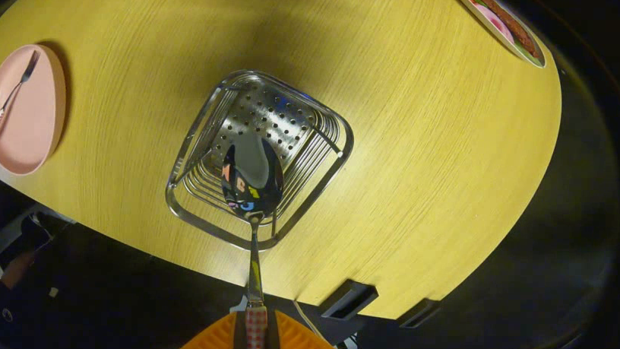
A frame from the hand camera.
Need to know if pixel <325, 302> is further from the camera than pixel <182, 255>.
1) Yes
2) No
1)
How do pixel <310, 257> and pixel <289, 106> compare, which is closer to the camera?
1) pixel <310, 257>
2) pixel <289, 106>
2)
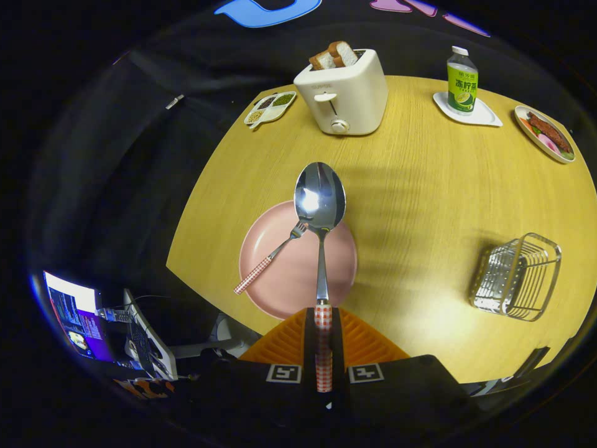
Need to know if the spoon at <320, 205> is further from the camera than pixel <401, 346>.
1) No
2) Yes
1)
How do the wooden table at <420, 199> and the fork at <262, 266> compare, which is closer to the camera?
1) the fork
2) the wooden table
2)
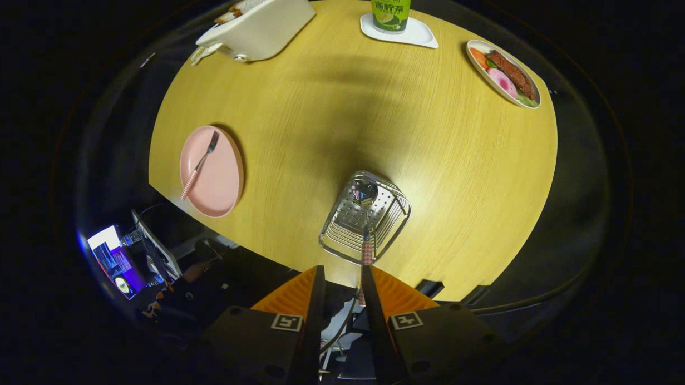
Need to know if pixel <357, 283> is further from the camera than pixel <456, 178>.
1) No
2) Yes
2)
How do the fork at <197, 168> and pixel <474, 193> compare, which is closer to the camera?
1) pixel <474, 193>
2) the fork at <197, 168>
1)
